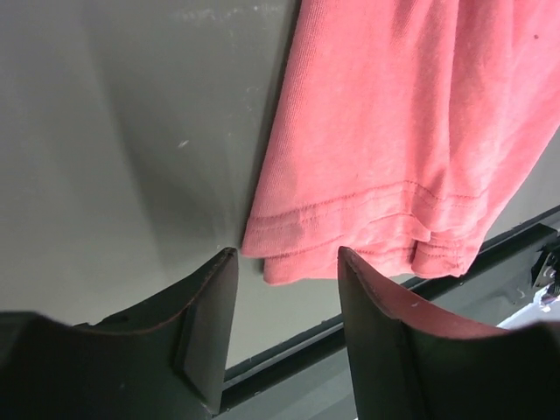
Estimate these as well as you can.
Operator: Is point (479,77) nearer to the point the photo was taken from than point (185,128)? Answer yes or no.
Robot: no
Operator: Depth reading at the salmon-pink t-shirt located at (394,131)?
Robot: 0.165 metres
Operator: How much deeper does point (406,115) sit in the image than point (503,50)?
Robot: 0.024 metres
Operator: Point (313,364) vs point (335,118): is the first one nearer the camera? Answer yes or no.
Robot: no
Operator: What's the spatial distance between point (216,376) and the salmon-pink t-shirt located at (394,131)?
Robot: 0.131 metres
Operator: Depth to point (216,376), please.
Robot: 0.105 metres
